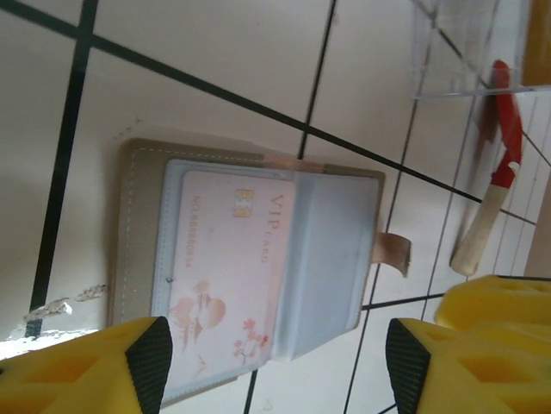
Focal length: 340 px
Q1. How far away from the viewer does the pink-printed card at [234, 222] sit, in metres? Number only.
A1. 0.14

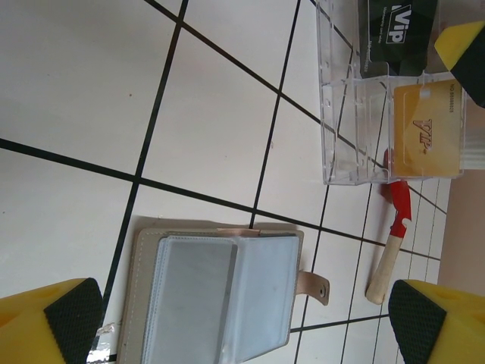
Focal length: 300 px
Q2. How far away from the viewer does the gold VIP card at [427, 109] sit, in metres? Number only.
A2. 0.28

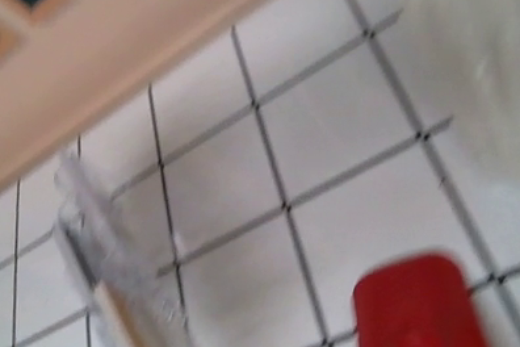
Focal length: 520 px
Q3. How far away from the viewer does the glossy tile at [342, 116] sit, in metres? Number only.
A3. 0.36

